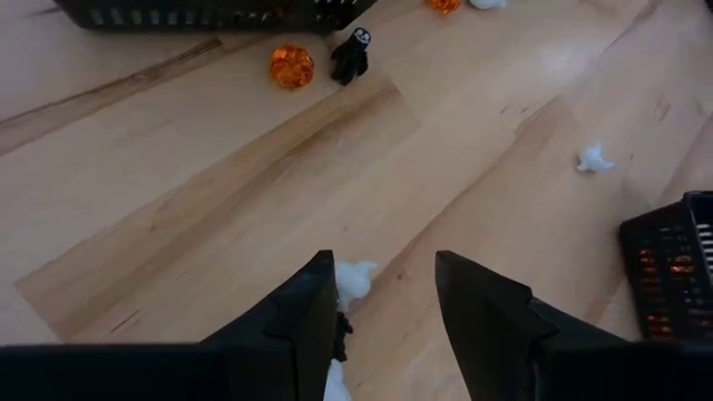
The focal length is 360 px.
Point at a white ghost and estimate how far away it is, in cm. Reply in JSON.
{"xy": [593, 163], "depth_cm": 27.8}
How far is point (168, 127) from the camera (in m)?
0.163
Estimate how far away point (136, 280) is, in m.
0.145
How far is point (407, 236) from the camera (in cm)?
20.3
